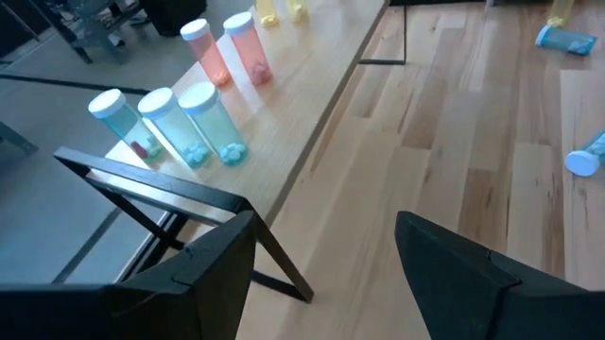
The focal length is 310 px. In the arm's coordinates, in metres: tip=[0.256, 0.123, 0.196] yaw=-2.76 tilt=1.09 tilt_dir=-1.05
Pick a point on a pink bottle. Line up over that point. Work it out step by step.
Pink bottle: pixel (238, 25)
Where the gripper would land: below the image
Offset right in the image ≈ -0.067 m
Offset up in the image ≈ 0.201 m
Image right, in the arm's axes = (cos(yaw), sin(yaw)) = (cos(-2.76), sin(-2.76)) = (-0.928, -0.372)
Image up, in the arm's axes = (-sin(yaw), cos(yaw)) = (0.372, -0.928)
Move = offset right · image right + offset up · image up = -0.067 · (-0.928, -0.372) + 0.201 · (0.372, -0.928) = (0.137, -0.162) m
Target = tip + move = (0.256, 0.123) + (0.137, -0.162) = (0.393, -0.039) m
Distance to move = √(0.137² + (-0.162)²) = 0.212 m
Already lined up (within 0.02 m)? 0.212 ≥ 0.02, so no
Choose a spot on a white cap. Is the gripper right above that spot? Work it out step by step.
White cap: pixel (108, 102)
Where the gripper would land: below the image
Offset right in the image ≈ -0.163 m
Offset up in the image ≈ 0.131 m
Image right, in the arm's axes = (cos(yaw), sin(yaw)) = (cos(-2.76), sin(-2.76)) = (-0.928, -0.372)
Image up, in the arm's axes = (-sin(yaw), cos(yaw)) = (0.372, -0.928)
Move = offset right · image right + offset up · image up = -0.163 · (-0.928, -0.372) + 0.131 · (0.372, -0.928) = (0.200, -0.061) m
Target = tip + move = (0.256, 0.123) + (0.200, -0.061) = (0.456, 0.062) m
Distance to move = √(0.200² + (-0.061)²) = 0.209 m
Lined up (within 0.02 m)? 0.209 ≥ 0.02, so no
